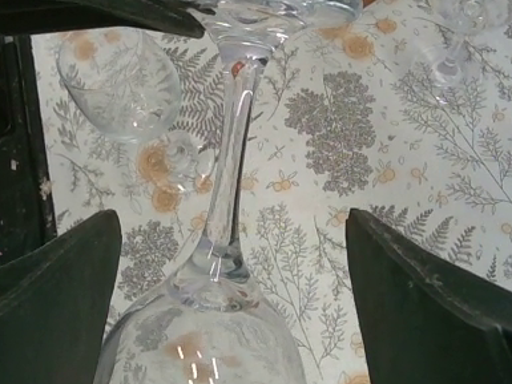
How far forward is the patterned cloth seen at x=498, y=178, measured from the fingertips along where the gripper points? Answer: It's 0.202 meters.
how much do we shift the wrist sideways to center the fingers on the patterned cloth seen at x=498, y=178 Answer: 0.233 meters to the right.
